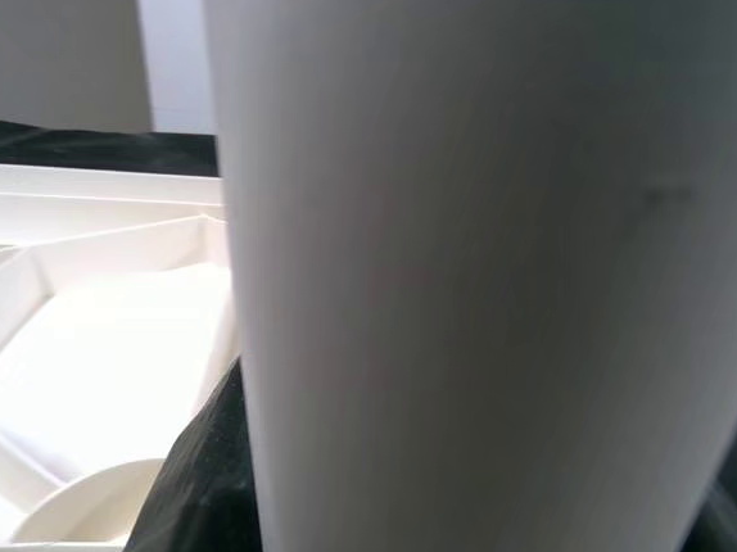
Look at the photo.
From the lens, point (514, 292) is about 5 centimetres away.
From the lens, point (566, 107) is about 4 centimetres away.
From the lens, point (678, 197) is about 5 centimetres away.
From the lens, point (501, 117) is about 4 centimetres away.
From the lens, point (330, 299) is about 5 centimetres away.
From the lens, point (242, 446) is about 6 centimetres away.
